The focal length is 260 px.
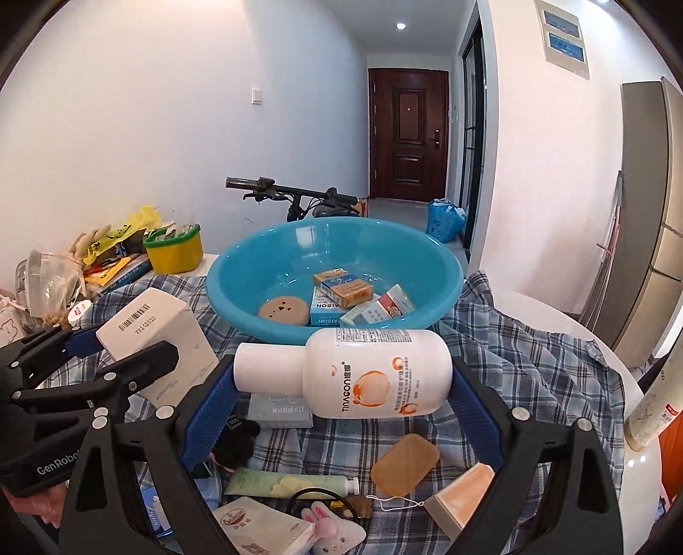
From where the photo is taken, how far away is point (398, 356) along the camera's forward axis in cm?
9.5

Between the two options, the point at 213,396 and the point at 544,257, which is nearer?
the point at 213,396

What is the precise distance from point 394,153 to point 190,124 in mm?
3486

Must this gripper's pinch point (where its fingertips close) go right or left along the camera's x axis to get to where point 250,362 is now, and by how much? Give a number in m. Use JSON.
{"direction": "left", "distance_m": 0.037}

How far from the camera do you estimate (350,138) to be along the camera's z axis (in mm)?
2709

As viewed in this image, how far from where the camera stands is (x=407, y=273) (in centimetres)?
42.6

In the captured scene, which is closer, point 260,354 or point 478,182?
point 260,354

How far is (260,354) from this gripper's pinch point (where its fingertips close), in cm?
4.4

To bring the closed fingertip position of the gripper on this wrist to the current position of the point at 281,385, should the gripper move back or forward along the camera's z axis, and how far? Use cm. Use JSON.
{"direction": "back", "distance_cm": 3.2}

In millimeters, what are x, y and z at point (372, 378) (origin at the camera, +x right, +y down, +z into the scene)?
(12, 34, 91)

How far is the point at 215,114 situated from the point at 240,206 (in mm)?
487

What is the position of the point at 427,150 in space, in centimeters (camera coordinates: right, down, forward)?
(131.9, -203.6, 343.2)

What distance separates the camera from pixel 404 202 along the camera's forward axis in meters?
3.932

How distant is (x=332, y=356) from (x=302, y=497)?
161 millimetres

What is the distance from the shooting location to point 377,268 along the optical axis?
1.556 feet

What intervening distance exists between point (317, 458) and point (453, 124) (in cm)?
389.1

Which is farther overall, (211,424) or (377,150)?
(377,150)

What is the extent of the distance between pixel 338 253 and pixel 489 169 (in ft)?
4.311

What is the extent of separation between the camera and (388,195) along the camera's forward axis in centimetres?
401.1

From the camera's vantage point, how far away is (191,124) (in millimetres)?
770

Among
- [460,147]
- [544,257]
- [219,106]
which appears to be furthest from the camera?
[460,147]

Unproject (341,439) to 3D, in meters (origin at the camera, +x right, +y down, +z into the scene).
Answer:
(0.002, 0.150, 0.224)

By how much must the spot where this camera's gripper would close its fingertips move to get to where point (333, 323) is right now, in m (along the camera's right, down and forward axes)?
(-0.010, 0.018, 0.240)

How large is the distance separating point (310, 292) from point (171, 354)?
314 mm

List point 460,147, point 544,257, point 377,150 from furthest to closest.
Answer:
point 377,150, point 460,147, point 544,257

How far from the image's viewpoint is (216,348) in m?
0.332

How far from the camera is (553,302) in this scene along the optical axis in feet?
4.484
